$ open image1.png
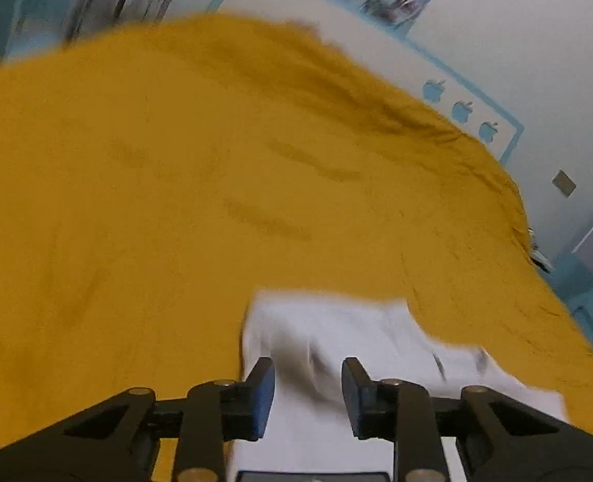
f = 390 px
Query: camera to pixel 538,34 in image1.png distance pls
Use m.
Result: 1.48m
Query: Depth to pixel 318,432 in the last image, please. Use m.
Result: 0.29m
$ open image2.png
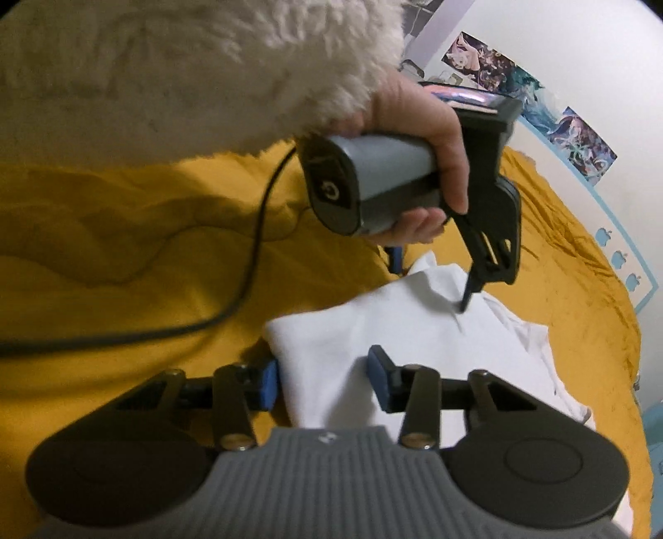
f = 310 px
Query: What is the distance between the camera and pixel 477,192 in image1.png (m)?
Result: 1.41m
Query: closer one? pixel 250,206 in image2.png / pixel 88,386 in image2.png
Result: pixel 88,386 in image2.png
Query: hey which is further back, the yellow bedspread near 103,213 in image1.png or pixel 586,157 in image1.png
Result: pixel 586,157 in image1.png
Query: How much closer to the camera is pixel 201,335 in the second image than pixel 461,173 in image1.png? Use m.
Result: 1.29m
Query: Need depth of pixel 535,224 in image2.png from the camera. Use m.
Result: 1.16m
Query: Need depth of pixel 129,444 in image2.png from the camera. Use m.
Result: 0.05m
